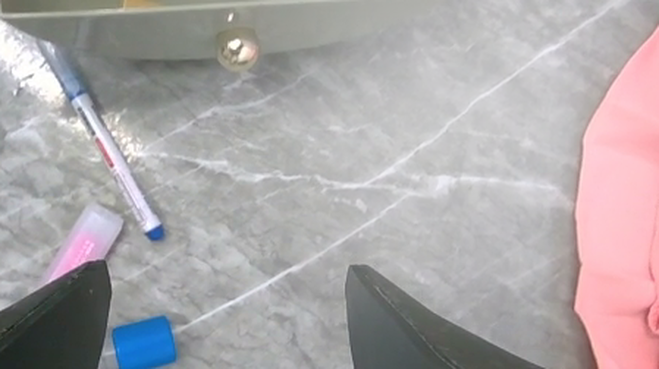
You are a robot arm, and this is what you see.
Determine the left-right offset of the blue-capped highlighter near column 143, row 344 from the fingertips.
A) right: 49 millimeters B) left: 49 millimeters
B)
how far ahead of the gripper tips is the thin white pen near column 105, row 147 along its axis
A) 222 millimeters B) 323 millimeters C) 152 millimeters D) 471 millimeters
C)
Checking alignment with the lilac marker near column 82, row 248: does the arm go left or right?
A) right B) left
B)
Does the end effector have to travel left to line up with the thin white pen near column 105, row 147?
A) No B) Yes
B)
